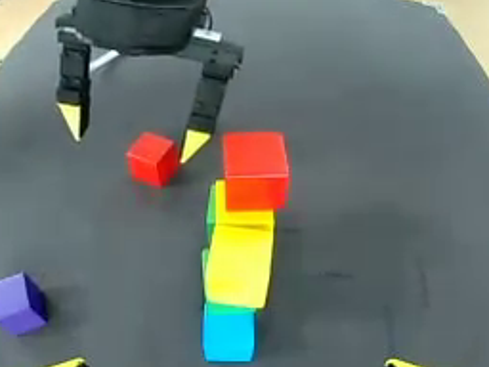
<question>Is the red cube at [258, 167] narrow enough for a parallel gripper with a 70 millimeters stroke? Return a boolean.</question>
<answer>true</answer>
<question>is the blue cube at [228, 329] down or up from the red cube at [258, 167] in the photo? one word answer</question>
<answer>down</answer>
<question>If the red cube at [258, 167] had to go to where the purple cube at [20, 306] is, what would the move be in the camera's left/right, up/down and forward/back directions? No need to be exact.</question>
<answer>157 millimeters to the left, then 82 millimeters down, then 42 millimeters forward</answer>
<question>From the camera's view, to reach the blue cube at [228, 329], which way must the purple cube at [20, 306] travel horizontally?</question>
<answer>right</answer>
